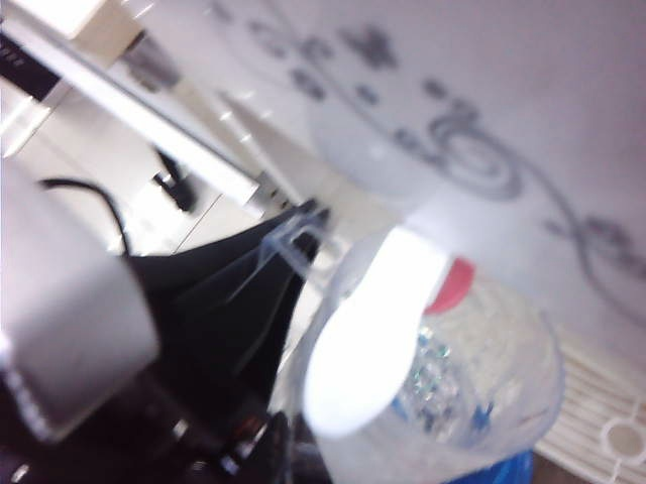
Give me the range from the camera to the spot at pixel (330, 32).

About 4.9 centimeters.

Has the spot at pixel (535, 261) got more than 10 centimeters of space between it and the camera? True or false?

False.

Tell me which of the spot at pixel (217, 117) and the spot at pixel (490, 68) sits nearer to the lens.

The spot at pixel (490, 68) is nearer the lens.

quick check: the spot at pixel (482, 245) or the spot at pixel (154, 202) closer to cam?

It's the spot at pixel (482, 245).

